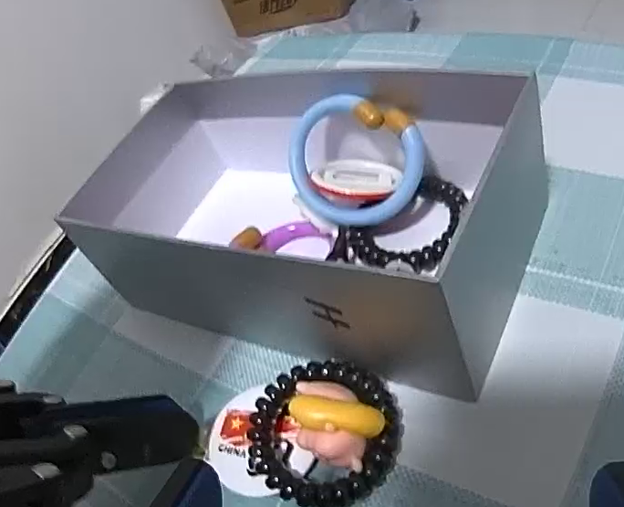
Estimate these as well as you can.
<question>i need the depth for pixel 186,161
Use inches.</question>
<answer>11.4in</answer>
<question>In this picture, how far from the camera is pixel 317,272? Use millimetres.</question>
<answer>153mm</answer>
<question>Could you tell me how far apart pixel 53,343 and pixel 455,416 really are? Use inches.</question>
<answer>8.4in</answer>
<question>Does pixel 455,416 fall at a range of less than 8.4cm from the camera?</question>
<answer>no</answer>
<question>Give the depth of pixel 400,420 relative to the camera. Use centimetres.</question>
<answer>17.7cm</answer>
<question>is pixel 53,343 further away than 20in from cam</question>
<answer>no</answer>
